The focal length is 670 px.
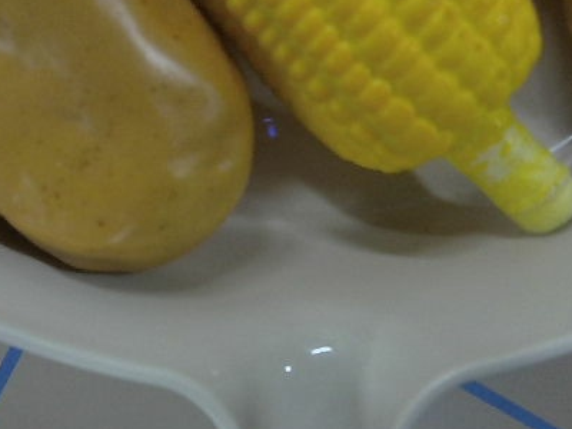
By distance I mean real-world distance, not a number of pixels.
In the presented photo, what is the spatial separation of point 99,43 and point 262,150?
0.056 m

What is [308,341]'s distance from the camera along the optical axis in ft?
0.455

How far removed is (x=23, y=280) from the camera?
131 mm

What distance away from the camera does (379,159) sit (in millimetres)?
139

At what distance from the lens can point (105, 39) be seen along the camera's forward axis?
123 mm

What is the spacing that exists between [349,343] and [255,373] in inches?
0.84

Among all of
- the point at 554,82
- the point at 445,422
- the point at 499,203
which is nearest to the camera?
the point at 499,203

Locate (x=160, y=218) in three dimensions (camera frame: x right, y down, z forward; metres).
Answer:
(-0.025, 0.001, 0.134)

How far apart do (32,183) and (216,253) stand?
46 mm

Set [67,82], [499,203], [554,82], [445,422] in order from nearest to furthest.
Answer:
[67,82], [499,203], [554,82], [445,422]

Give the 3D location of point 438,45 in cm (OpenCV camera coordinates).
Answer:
(2.8, -3.2, 12.7)

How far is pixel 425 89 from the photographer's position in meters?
0.130

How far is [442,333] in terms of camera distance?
137 millimetres

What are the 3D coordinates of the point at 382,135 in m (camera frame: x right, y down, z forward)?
(0.019, -0.016, 0.135)

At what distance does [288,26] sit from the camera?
129mm

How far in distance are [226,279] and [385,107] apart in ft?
0.173

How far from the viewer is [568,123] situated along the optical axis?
0.567ft

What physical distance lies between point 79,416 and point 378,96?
0.426m

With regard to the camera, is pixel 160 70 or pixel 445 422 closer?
pixel 160 70

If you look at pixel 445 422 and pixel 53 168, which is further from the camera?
pixel 445 422

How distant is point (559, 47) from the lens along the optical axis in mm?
172

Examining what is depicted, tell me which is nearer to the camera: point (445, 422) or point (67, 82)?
point (67, 82)
